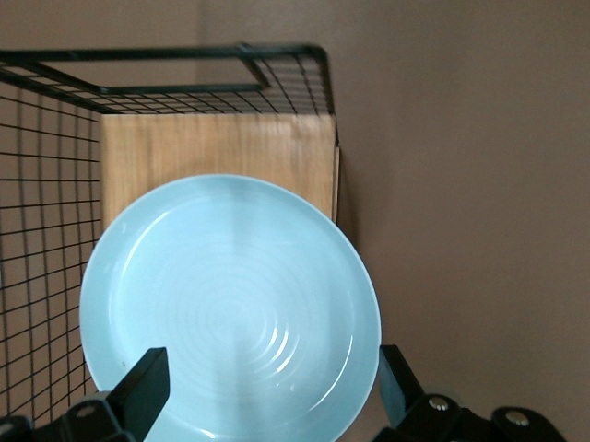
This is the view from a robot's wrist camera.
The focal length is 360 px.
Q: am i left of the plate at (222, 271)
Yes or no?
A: no
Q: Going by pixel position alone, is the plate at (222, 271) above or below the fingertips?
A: above
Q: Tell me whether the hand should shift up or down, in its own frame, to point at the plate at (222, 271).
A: up
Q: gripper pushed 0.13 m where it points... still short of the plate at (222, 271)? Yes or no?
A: no
